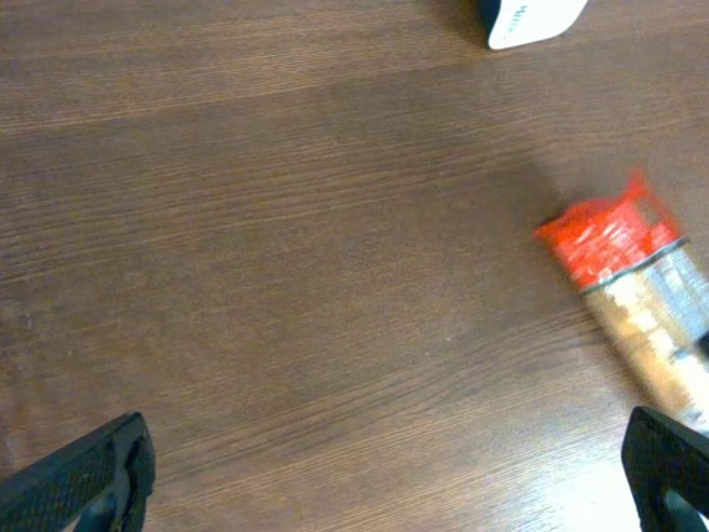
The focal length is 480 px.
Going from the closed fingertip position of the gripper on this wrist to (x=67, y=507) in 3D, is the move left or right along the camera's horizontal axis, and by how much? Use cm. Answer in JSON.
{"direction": "left", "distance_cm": 5.0}

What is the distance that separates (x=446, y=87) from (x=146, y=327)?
311 millimetres

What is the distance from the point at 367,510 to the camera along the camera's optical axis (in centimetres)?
35.4

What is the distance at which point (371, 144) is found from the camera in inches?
15.71

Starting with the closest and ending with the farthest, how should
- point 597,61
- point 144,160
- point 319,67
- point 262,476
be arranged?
point 262,476, point 144,160, point 319,67, point 597,61

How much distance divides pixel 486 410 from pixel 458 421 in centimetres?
2.5

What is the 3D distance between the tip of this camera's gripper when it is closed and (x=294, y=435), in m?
0.28

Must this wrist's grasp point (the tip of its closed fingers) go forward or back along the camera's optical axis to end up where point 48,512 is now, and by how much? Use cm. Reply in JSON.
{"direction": "back", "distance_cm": 2.4}

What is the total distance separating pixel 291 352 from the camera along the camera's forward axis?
1.201 ft

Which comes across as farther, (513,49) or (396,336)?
(513,49)

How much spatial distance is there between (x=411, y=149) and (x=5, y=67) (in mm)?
313

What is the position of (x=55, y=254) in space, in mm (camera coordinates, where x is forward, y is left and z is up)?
(359, 214, 8)

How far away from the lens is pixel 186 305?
36.3 centimetres

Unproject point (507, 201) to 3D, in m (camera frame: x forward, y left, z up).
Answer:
(0.405, -0.132, 0.055)

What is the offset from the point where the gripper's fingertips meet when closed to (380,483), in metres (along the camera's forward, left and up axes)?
(0.263, -0.013, -0.130)

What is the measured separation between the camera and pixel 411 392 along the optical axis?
1.219 ft

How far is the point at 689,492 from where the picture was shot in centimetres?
7.2

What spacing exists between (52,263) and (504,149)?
36.5 cm

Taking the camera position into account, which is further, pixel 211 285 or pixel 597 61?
pixel 597 61

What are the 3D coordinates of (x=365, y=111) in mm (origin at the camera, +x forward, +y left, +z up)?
(403, -10, 129)

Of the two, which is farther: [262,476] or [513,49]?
[513,49]

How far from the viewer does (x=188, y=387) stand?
35.4 centimetres

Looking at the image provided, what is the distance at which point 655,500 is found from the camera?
8.1 centimetres

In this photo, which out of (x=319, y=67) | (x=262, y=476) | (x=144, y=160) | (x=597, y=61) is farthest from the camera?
(x=597, y=61)

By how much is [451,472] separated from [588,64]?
0.39 m

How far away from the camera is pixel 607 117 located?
43.0cm

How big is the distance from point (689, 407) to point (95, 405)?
1.474ft
